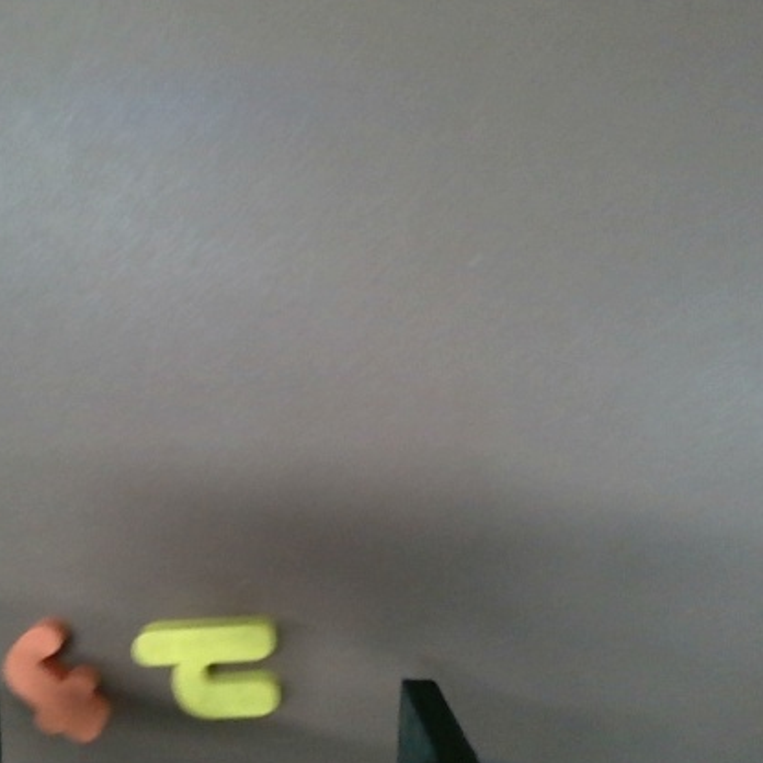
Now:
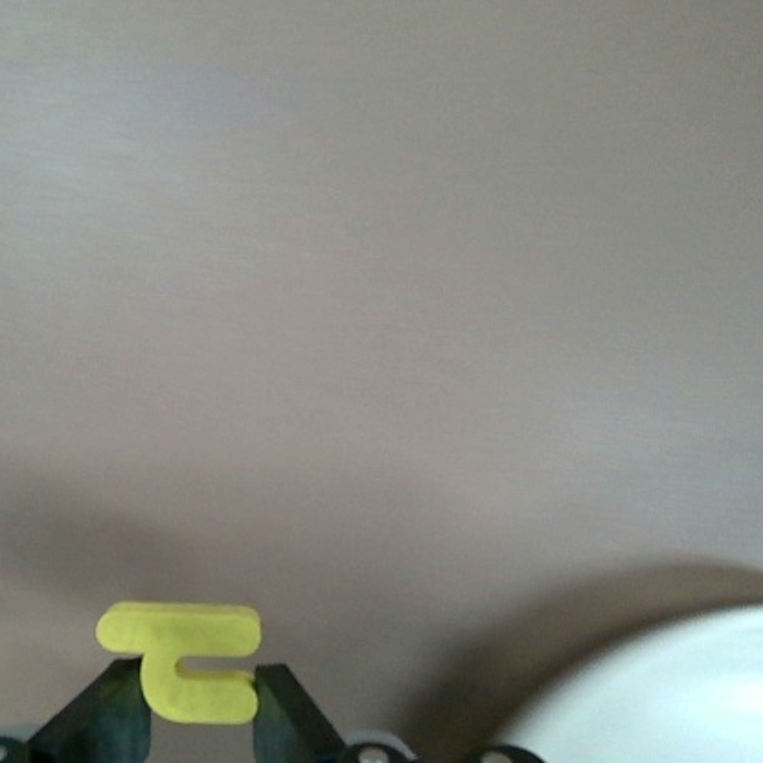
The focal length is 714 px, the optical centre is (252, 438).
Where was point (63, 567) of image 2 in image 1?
[444, 650]
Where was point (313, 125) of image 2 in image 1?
[630, 97]
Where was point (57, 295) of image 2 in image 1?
[383, 353]
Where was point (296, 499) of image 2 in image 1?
[691, 518]
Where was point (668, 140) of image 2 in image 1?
out of view
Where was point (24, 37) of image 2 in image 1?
[292, 83]
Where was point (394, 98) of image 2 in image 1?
[718, 40]
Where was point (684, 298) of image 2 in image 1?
out of view
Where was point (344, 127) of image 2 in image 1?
[666, 89]
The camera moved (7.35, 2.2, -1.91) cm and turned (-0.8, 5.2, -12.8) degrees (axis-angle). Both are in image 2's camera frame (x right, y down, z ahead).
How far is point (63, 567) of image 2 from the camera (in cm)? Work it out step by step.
In image 1: (444, 650)
Lens distortion: small
Without the rotation = (444, 650) rotated by (0.8, -5.2, 12.8) degrees = (327, 665)
Disparity in x = 327 - 63 = 264 px
Pixels from centre = 327 - 252 = 75 px
Depth = (focal length × move right - pixels from centre × move ahead) / disparity = (714 × 7.35 - 75 × (-1.91)) / 264 = (5247.9 - (-143.25)) / 264 = 5391.15 / 264 = 20.4 cm
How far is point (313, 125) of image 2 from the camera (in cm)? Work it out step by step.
In image 1: (630, 97)
Lens distortion: small
Without the rotation = (630, 97) rotated by (0.8, -5.2, 12.8) degrees = (616, 183)
Disparity in x = 616 - 313 = 303 px
Pixels from centre = 616 - 252 = 364 px
Depth = (focal length × move right - pixels from centre × move ahead) / disparity = (714 × 7.35 - 364 × (-1.91)) / 303 = (5247.9 - (-695.24)) / 303 = 5943.14 / 303 = 19.6 cm
